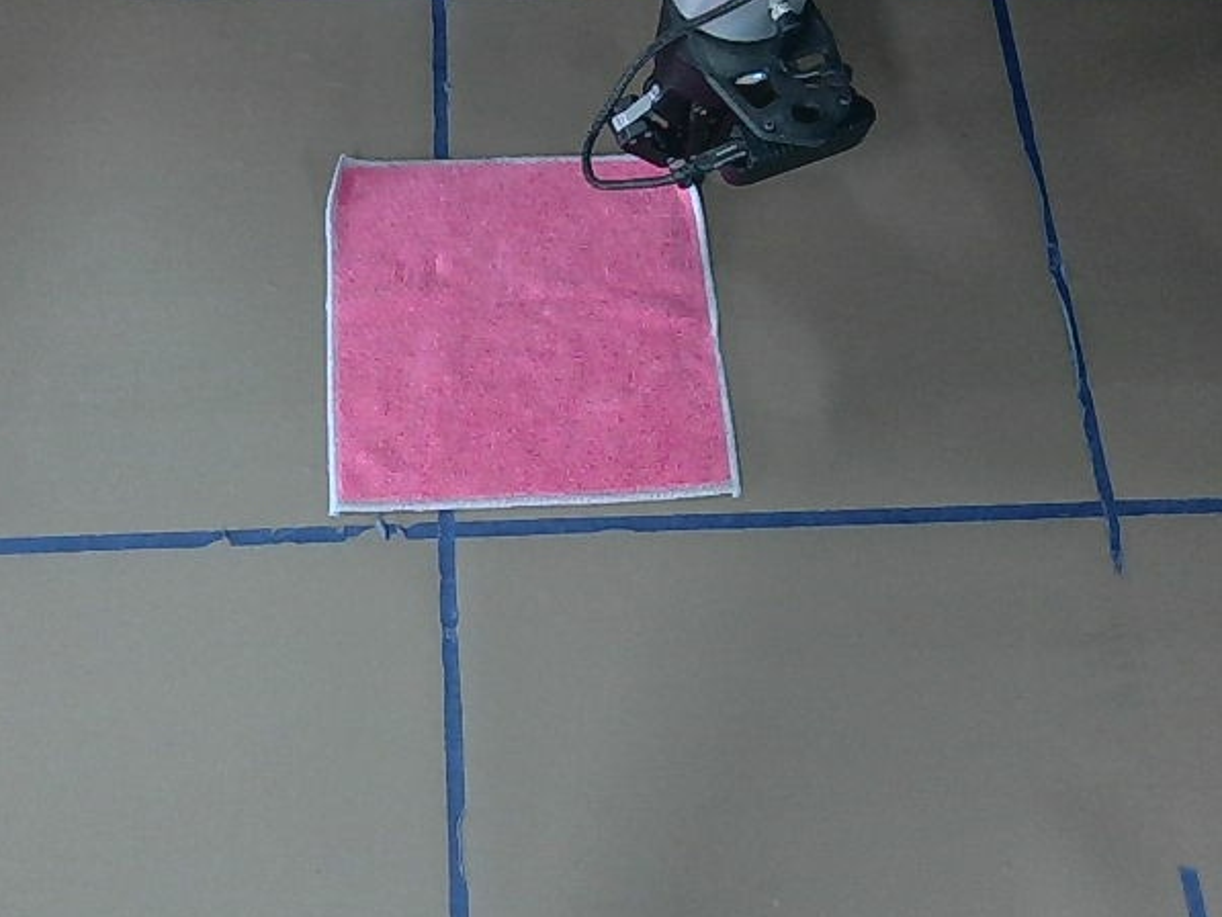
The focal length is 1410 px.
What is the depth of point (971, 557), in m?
0.843
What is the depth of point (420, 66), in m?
0.965
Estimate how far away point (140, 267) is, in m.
0.896
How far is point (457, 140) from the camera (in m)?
0.945
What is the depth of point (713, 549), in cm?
83.8
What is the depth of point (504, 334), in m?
0.886
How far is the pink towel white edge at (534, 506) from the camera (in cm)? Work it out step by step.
Real size: about 24.2 cm
Endpoints: (332, 514), (737, 498)
Size in pixels = sqrt((737 - 332)^2 + (514 - 498)^2) = 405 px
Distance from the camera = focal length * real size / size in pixels = 1410 * 24.2 / 405 = 84.3 cm
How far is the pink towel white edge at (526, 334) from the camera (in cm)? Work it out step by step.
Real size: about 24.9 cm
Endpoints: (328, 334), (725, 334)
Size in pixels = 725 - 328 = 397 px
Distance from the camera = focal length * real size / size in pixels = 1410 * 24.9 / 397 = 88.4 cm
